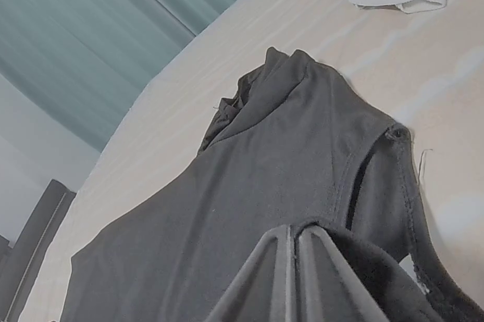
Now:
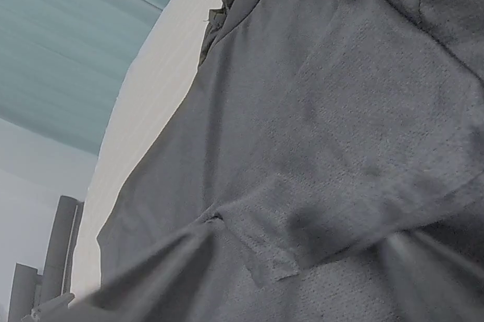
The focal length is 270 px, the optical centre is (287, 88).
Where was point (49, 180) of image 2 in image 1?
[46, 162]
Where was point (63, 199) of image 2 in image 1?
[54, 183]
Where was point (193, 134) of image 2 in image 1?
[177, 224]
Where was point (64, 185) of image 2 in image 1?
[59, 170]
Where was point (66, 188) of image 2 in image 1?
[61, 173]
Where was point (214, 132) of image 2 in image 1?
[193, 241]
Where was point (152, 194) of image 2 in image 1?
[129, 255]
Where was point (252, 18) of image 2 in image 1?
[257, 133]
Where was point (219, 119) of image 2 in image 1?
[201, 229]
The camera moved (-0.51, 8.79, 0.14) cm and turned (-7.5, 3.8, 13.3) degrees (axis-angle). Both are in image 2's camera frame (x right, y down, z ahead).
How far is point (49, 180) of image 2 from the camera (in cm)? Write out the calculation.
Match in image 1: (46, 162)
Lens distortion: too large to triangulate
Depth by eye ≈ 171.5 cm
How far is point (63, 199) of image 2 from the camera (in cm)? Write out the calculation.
Match in image 1: (54, 183)
Lens distortion: too large to triangulate
Depth by eye ≈ 171.3 cm
